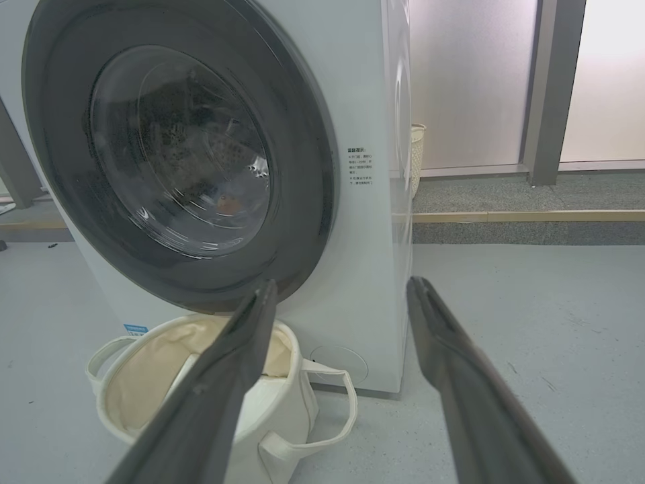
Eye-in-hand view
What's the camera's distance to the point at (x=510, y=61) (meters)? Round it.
1.09 meters, roughly.
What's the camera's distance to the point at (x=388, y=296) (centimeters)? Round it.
Somewhere near 49 centimeters.
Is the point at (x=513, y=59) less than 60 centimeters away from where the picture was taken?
No.
